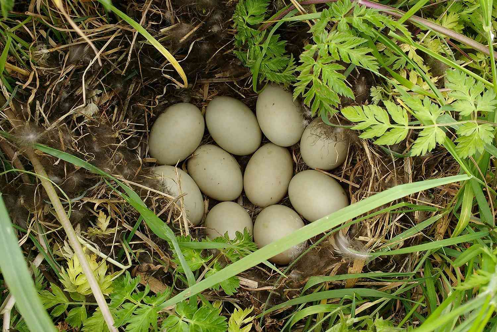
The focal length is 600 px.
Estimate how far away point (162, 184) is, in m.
0.534
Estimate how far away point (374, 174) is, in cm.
53.1
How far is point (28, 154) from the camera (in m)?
0.476
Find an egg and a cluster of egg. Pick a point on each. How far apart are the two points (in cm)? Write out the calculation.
Egg: pixel (268, 175), depth ≈ 57.7 cm
Cluster of egg: pixel (258, 169), depth ≈ 58.1 cm
Gap in the image plane ≈ 1.1 cm
Depth gap = 58.1 − 57.7 = 0.4 cm
Total distance = √(gap in the image plane² + depth gap²) = √(1.1² + 0.4²) = 1.2 cm
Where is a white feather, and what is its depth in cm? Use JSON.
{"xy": [349, 248], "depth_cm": 51.4}
